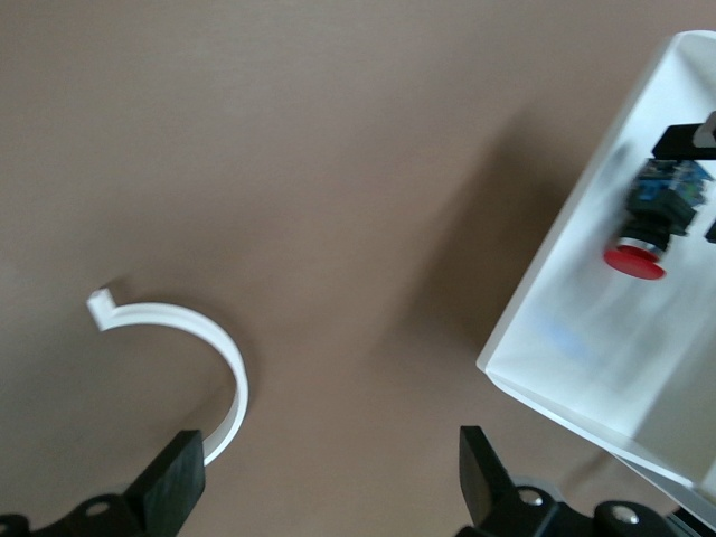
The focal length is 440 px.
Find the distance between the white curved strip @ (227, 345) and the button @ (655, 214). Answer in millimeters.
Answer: Roughly 328 mm.
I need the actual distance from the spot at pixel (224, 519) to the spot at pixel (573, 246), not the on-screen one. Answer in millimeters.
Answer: Estimated: 407 mm.
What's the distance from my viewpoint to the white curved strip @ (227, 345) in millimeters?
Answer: 365 mm, roughly.
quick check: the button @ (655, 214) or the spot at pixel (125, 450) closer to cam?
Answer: The button @ (655, 214) sits closer.
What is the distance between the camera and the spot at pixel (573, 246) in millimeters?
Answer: Depth: 281 mm.
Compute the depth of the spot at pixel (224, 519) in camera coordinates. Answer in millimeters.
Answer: Its depth is about 428 mm.
